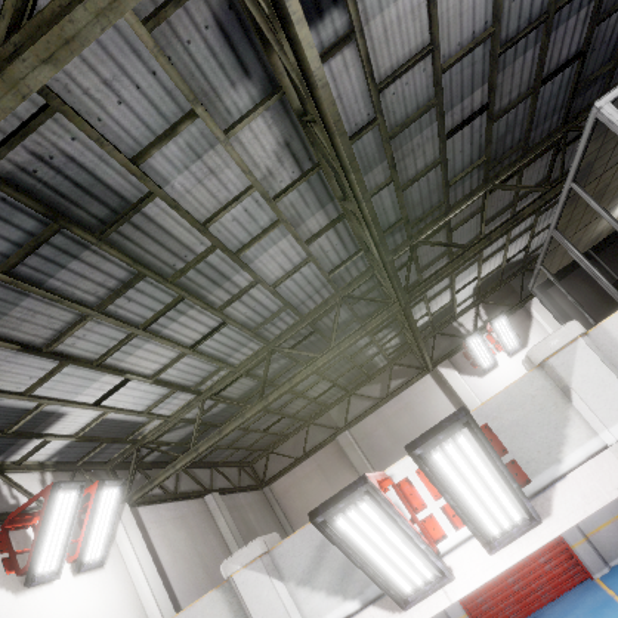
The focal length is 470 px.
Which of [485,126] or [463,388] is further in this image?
[463,388]

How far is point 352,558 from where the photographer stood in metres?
3.98

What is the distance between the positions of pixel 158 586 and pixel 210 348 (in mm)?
4935

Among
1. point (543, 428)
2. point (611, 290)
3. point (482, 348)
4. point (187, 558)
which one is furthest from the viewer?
point (482, 348)

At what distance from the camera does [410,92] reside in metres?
6.76

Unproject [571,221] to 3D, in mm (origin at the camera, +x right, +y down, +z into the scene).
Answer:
(4578, -1490, 8197)

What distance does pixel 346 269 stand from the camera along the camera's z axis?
385 inches

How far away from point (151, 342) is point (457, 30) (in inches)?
251

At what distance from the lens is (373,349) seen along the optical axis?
49.1 ft

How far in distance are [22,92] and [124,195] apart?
2.48 meters

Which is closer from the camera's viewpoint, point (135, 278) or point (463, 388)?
point (135, 278)

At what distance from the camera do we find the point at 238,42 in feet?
16.2

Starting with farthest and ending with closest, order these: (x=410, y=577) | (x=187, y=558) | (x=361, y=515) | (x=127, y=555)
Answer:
(x=187, y=558)
(x=127, y=555)
(x=410, y=577)
(x=361, y=515)

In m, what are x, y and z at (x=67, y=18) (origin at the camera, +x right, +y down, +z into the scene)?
(-1.37, -1.64, 2.96)

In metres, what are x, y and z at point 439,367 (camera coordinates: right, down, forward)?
(4.65, 2.13, 16.38)

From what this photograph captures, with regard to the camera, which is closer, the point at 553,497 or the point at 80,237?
the point at 553,497

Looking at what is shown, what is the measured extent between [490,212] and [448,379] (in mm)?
6754

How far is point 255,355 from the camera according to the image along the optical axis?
34.3 feet

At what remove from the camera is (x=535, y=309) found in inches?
628

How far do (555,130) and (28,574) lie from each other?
490 inches

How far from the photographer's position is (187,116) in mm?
5191

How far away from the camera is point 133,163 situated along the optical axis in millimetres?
5238

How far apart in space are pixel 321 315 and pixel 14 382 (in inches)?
236
